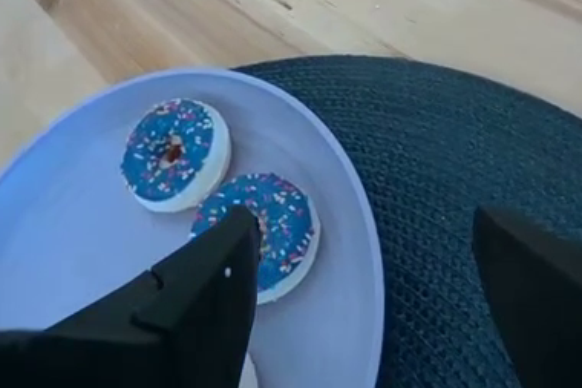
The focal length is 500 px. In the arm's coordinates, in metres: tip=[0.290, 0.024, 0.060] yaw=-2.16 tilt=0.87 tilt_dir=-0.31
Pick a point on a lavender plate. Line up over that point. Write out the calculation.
Lavender plate: pixel (58, 229)
Spot straight below the gripper: (416, 284)
Offset right in the image ~ -0.157 m
Offset up in the image ~ 0.032 m
Image right, in the arm's axes = (cos(yaw), sin(yaw)) = (cos(-2.16), sin(-2.16)) = (-0.556, -0.831)
Image up, in the arm's axes = (-sin(yaw), cos(yaw)) = (0.831, -0.556)
Move = offset right * image right + offset up * image up = -0.157 * (-0.556, -0.831) + 0.032 * (0.831, -0.556) = (0.114, 0.113) m
Target = tip + move = (0.290, 0.024) + (0.114, 0.113) = (0.404, 0.137) m
Distance to move = sqrt(0.114**2 + 0.113**2) = 0.161 m
Lined up before the move (within 0.02 m)? 0.161 >= 0.02, so no
